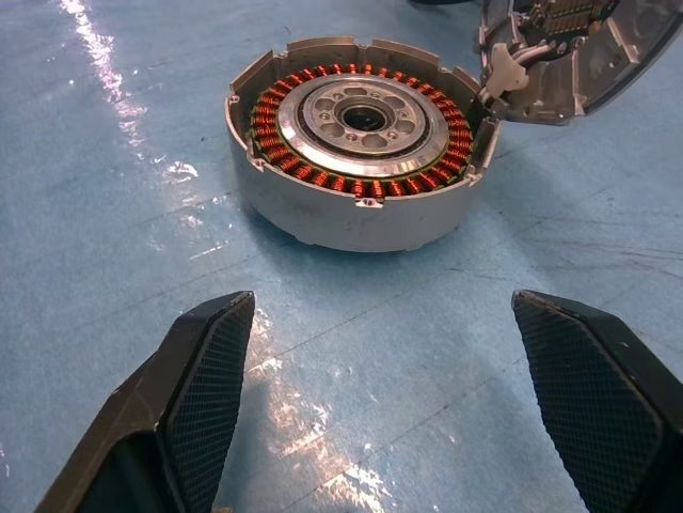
The housing at [359, 160] — depth? [cm]
14.0 cm
The spot at pixel [583, 19] — depth? [cm]
11.3 cm
The spot at pixel [549, 397] — depth? [cm]
8.8 cm
The spot at pixel [258, 257] — depth? [cm]
15.0 cm
The spot at pixel [367, 273] — depth? [cm]
14.8 cm
The spot at pixel [69, 253] — depth? [cm]
14.7 cm
